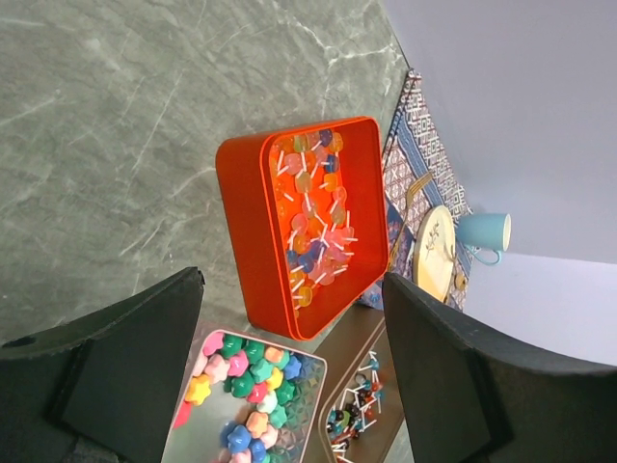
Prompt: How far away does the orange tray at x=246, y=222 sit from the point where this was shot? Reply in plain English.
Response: Relative to the camera, the orange tray at x=246, y=222 sits at a depth of 31.3 centimetres.

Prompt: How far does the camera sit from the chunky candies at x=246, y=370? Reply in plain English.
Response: The camera depth at the chunky candies at x=246, y=370 is 34.3 centimetres.

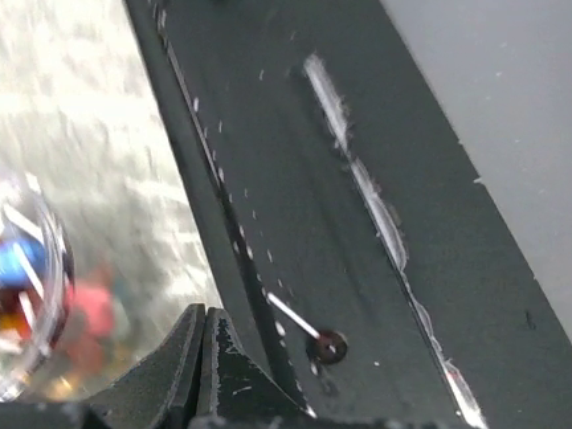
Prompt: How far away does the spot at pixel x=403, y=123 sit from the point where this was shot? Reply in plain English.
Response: Relative to the camera, the spot at pixel x=403, y=123 sits at a depth of 26.7 centimetres.

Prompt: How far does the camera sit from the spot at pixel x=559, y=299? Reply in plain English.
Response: The camera depth at the spot at pixel x=559, y=299 is 23.9 centimetres.

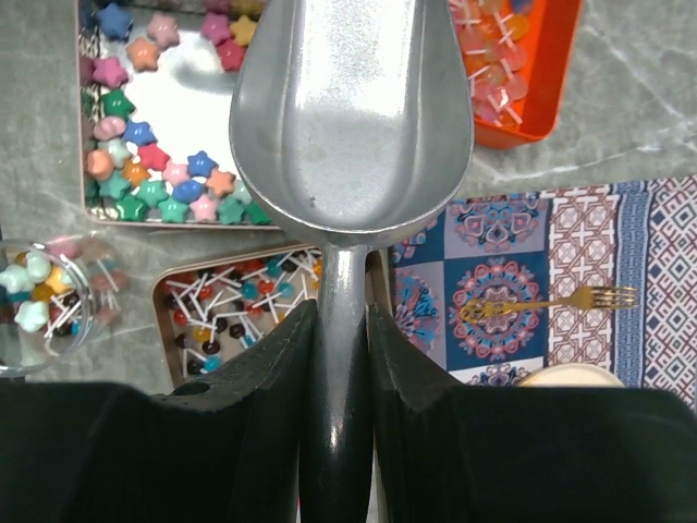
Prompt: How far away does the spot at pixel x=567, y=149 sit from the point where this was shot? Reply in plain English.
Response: Relative to the camera, the spot at pixel x=567, y=149 sits at a depth of 44.9 centimetres.

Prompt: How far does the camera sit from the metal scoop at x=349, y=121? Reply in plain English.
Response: The camera depth at the metal scoop at x=349, y=121 is 16.2 centimetres.

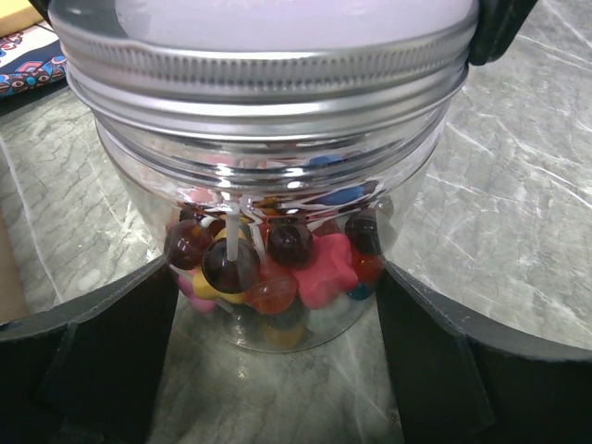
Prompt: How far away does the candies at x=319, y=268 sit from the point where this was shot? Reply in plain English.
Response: Relative to the camera, the candies at x=319, y=268 sit at a depth of 9.2 centimetres.

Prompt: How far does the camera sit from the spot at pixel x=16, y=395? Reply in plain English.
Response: The camera depth at the spot at pixel x=16, y=395 is 6.1 centimetres.

